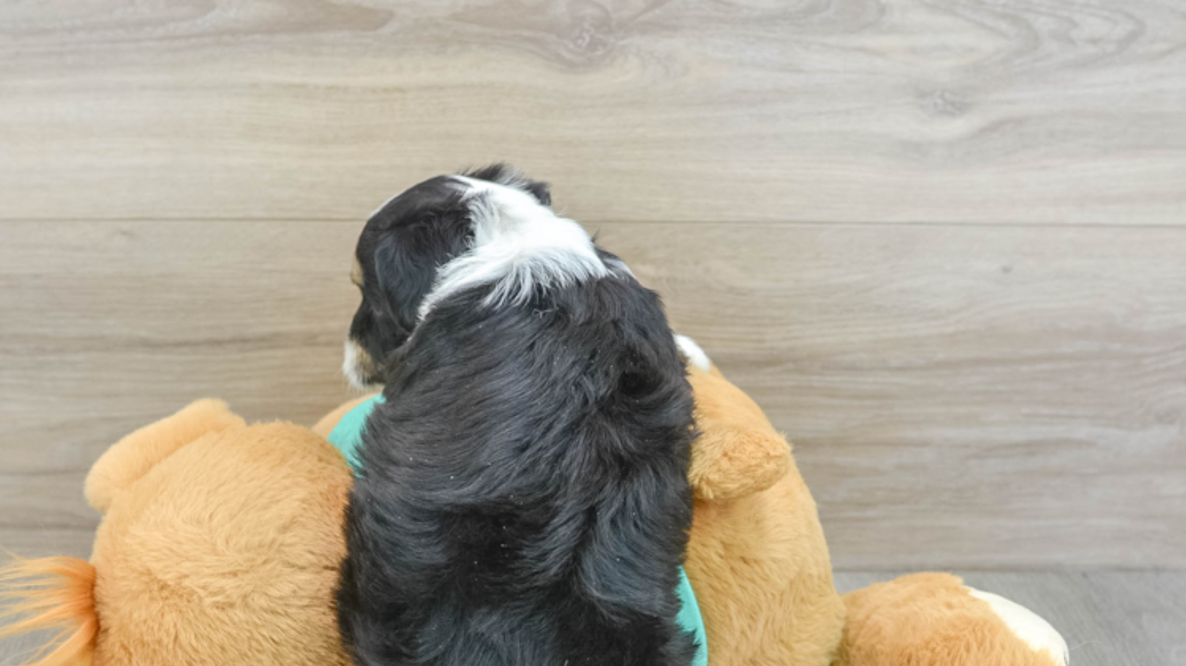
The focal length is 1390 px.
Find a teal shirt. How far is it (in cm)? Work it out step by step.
Pixel: (684, 590)
Edges: (342, 420), (707, 654)
Size in pixels = √((707 - 342)² + (654 - 420)²) = 434 px
Actual size ≈ 18.3 cm
Distance = focal length · actual size / size in pixels = 1390 · 18.3 / 434 = 58.6 cm
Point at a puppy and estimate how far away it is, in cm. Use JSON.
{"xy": [524, 516], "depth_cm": 50.5}
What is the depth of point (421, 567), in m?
0.512
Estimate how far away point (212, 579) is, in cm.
54.7
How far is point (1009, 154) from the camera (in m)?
0.708
